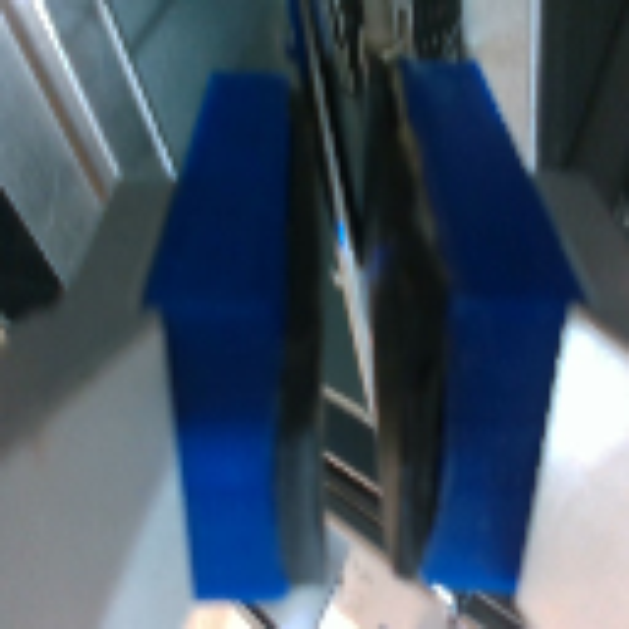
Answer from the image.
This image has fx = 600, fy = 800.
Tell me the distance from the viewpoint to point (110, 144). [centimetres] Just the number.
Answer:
12.9
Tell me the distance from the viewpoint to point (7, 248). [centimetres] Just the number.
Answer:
12.2
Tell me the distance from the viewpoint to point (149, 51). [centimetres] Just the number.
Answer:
14.0
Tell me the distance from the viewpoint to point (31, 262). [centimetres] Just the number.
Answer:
12.6
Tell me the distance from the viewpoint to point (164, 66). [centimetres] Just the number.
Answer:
14.5
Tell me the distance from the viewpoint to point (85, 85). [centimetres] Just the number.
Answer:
12.2
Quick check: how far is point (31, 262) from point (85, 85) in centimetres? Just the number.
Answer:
2.9
